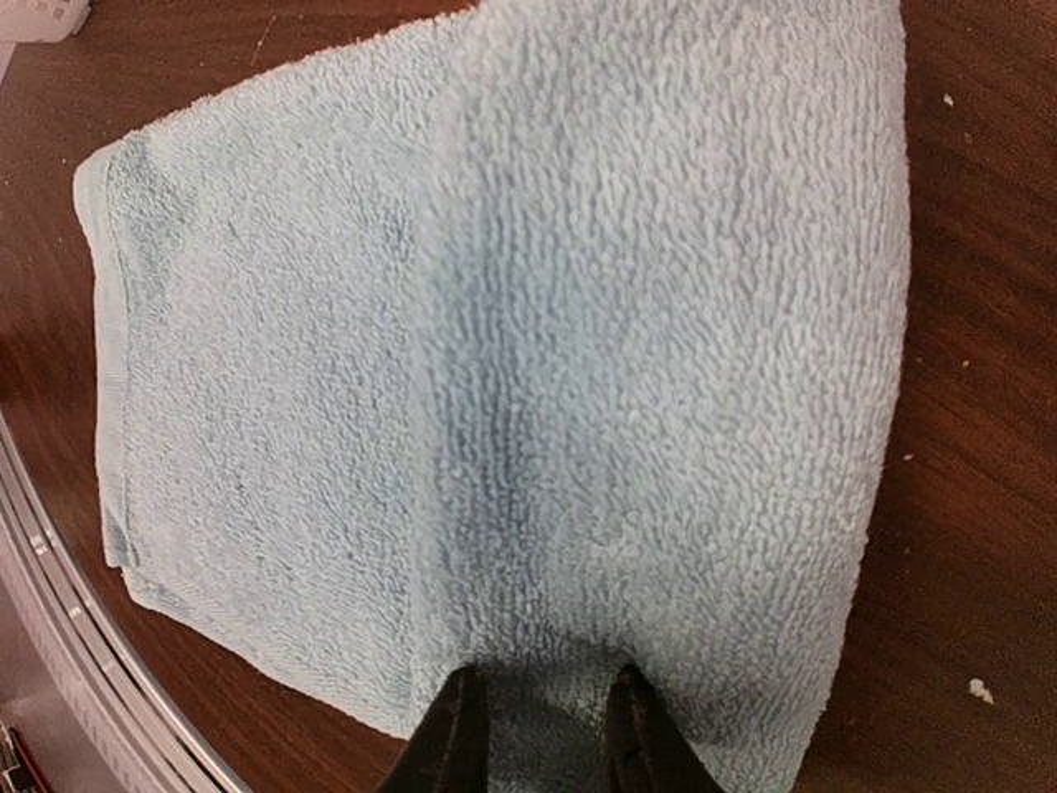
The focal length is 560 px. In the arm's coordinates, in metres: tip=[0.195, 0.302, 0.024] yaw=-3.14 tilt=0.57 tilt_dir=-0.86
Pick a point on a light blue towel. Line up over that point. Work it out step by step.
Light blue towel: at (501, 309)
Going straight down, the gripper lands at: (545, 693)
Error right in the picture: about 0.000 m
Error up in the picture: about 0.067 m
Picture right, in the arm's axes = (cos(yaw), sin(yaw)) = (cos(-3.14), sin(-3.14)) = (-1.000, -0.002)
Picture up, in the arm's axes = (-sin(yaw), cos(yaw)) = (0.002, -1.000)
Move = error right * picture right + error up * picture up = 0.000 * (-1.000, -0.002) + 0.067 * (0.002, -1.000) = (0.000, -0.067) m
New position = tip + move = (0.195, 0.302) + (0.000, -0.067) = (0.195, 0.235) m
Distance to move = sqrt(0.000^2 + (-0.067)^2) = 0.067 m
Lined up to begin with (within 0.02 m)? 0.067 >= 0.02, so no
